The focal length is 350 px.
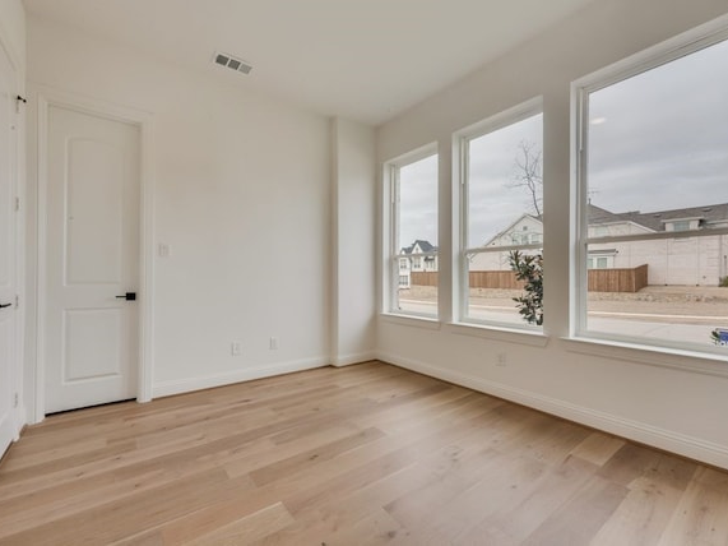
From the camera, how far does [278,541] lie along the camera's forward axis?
1.42 m

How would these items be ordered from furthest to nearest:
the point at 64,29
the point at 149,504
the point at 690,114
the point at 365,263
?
the point at 365,263 → the point at 64,29 → the point at 690,114 → the point at 149,504

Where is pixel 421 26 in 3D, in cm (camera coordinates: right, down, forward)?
(44, -188, 266)

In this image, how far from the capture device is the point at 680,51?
2.23m

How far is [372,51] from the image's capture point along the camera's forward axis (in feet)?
9.70

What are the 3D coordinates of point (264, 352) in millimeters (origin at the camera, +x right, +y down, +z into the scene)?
(-1056, 844, 3668)

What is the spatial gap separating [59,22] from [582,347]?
456 cm

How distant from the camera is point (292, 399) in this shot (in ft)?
9.91

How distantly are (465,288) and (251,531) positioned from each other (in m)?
2.72

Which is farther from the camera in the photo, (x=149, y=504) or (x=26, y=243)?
(x=26, y=243)

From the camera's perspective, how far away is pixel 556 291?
2.71 m

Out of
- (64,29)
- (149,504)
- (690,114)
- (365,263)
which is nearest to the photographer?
(149,504)

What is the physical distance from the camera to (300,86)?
3.48 meters

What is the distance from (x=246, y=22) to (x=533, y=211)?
2724 millimetres

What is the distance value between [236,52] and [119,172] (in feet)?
4.66

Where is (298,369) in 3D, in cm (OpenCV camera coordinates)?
(-73, 108, 390)

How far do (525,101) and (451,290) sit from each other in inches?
70.0

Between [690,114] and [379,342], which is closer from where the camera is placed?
[690,114]

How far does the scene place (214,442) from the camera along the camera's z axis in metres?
2.27

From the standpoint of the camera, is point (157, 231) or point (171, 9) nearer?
point (171, 9)

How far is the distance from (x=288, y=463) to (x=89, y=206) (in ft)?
8.30

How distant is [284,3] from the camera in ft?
7.93

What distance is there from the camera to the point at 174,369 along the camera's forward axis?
311 centimetres
